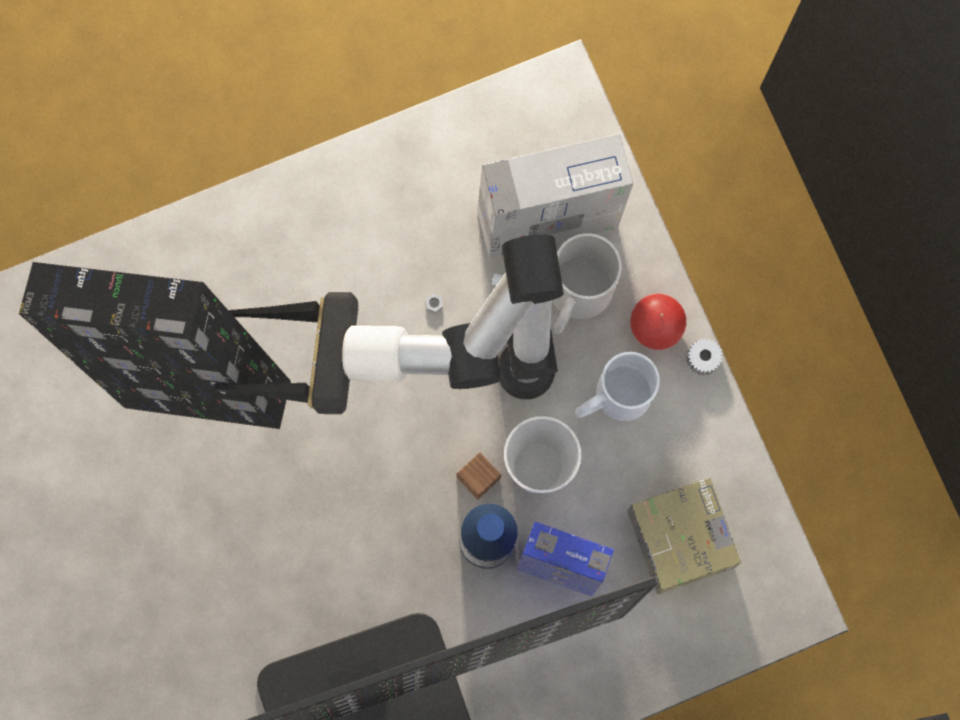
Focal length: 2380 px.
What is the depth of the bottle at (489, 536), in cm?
268.3
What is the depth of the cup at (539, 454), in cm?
278.7
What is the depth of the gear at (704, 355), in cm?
284.3
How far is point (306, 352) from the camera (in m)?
2.811
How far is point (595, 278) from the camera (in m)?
2.834
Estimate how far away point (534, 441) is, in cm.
278.4
